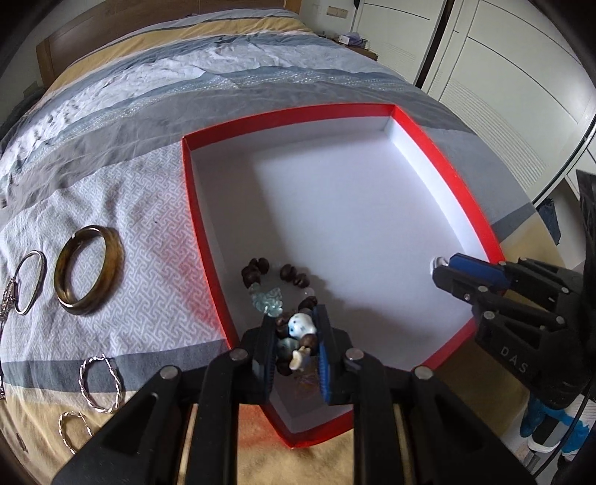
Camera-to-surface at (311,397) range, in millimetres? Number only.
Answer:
108
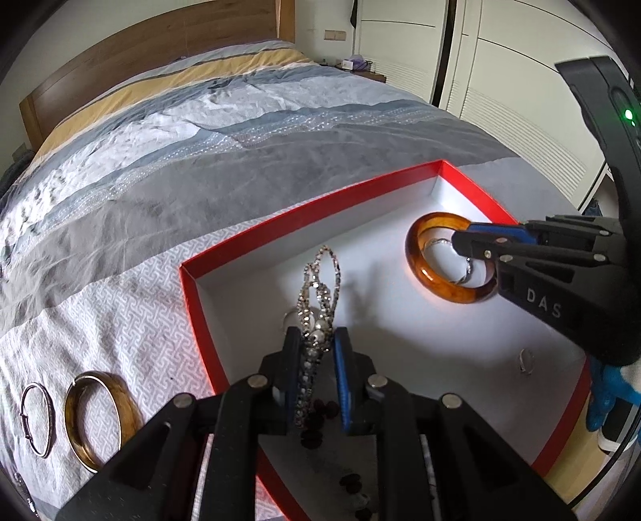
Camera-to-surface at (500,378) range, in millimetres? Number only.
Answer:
110
